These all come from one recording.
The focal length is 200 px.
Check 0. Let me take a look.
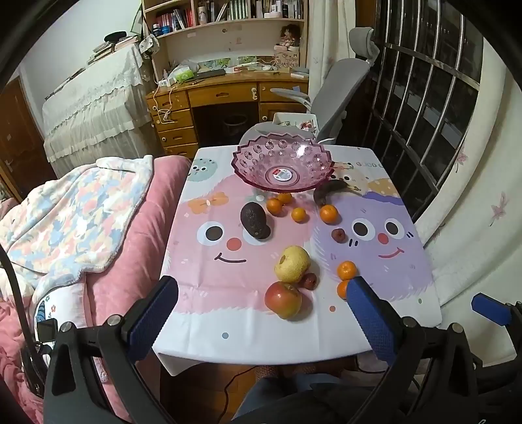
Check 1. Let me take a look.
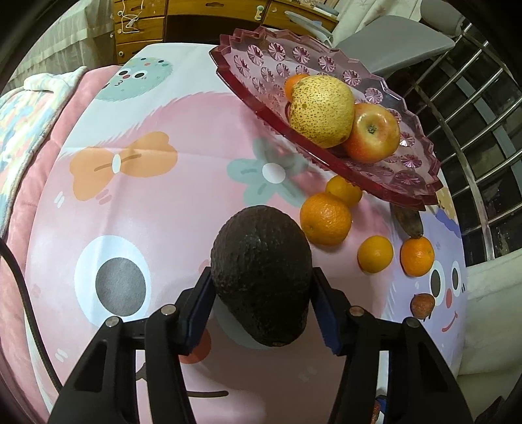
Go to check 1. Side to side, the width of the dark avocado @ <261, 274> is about 0.05 m.
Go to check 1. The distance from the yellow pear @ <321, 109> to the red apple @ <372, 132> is 0.06 m.
